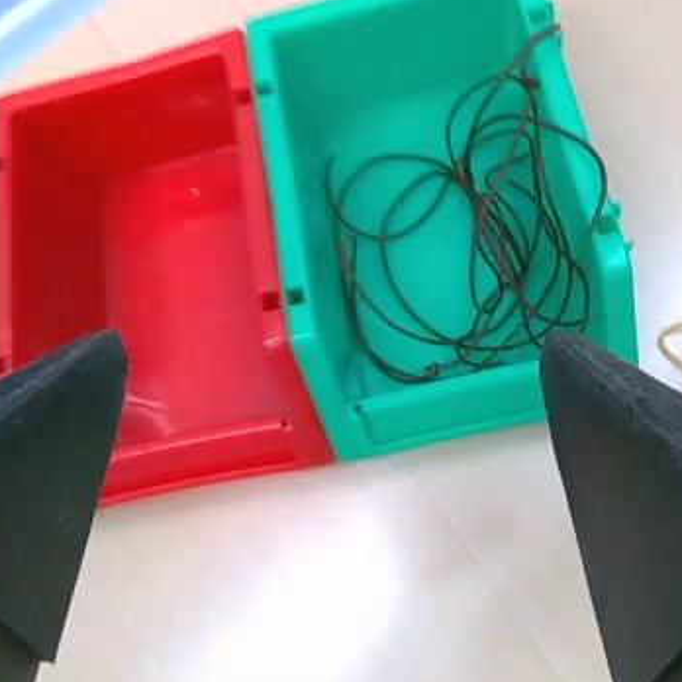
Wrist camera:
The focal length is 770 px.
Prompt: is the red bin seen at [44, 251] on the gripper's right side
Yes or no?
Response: No.

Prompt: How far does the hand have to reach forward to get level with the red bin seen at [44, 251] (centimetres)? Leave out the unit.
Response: 13.2

